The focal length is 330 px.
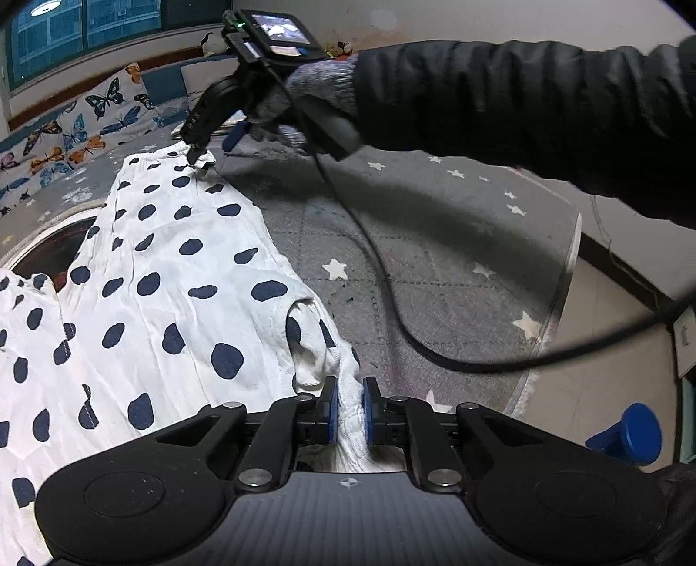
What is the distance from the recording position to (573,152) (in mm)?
173

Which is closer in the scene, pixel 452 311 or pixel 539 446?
pixel 539 446

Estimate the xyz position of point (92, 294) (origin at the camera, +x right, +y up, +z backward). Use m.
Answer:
(-0.201, 0.011, -0.194)

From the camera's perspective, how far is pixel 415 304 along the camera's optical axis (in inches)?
8.70

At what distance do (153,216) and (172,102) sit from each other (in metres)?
1.943

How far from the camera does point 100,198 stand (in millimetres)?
290

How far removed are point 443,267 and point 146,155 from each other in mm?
427

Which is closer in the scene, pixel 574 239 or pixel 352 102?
pixel 352 102

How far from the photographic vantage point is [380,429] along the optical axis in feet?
0.331

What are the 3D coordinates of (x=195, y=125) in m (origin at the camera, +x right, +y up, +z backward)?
(-0.150, 0.176, -0.251)

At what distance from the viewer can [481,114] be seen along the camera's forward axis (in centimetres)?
18.8

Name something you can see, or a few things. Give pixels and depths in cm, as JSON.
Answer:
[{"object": "dotted garment", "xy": [165, 279], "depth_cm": 20.2}, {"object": "grey mat", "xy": [435, 244], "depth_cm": 27.2}]

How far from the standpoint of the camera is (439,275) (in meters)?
0.245

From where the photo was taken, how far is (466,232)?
0.292 meters

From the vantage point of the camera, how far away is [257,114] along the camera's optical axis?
0.797 feet

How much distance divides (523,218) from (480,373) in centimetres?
23.9

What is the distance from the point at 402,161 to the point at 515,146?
0.213 m
